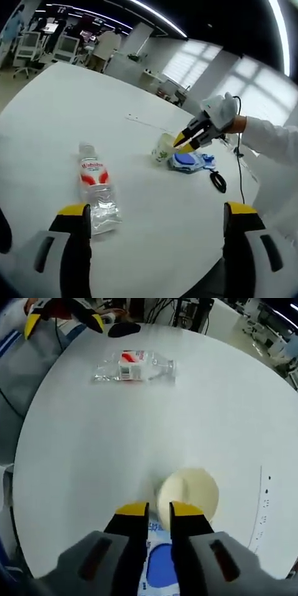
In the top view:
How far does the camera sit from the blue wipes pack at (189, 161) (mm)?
492 millimetres
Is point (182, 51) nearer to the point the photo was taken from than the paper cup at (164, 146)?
Nope
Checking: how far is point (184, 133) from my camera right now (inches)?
13.7 inches
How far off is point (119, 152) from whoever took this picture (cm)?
34.6 centimetres
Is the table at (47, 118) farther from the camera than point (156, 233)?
Yep
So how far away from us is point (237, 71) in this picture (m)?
2.087 metres
